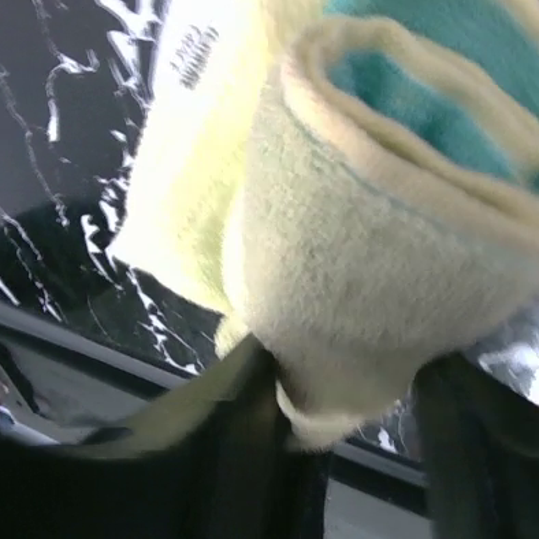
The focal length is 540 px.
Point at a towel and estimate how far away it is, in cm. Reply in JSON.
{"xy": [389, 163], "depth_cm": 8.7}
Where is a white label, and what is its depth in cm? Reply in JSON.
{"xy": [197, 7], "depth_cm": 12.2}
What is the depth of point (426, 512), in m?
0.245
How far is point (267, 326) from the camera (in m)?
0.118
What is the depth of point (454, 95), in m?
0.096
